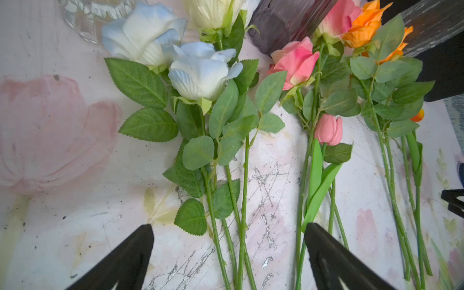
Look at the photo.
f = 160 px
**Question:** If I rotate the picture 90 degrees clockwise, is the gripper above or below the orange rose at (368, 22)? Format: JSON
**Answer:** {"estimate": "above"}

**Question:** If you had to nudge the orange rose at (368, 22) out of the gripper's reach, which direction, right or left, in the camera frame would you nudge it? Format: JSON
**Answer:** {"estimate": "right"}

